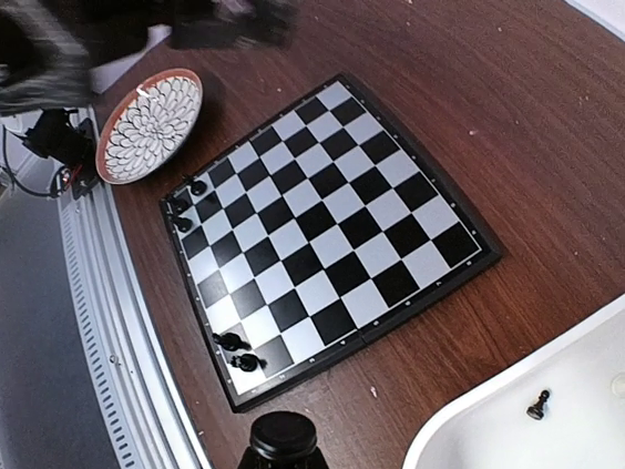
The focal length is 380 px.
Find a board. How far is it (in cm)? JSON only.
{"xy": [330, 230], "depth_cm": 35.1}
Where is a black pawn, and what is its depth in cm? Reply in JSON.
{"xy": [246, 363], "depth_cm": 33.6}
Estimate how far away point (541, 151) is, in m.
0.298
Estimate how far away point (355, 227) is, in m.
0.342
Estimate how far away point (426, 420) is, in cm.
28.0
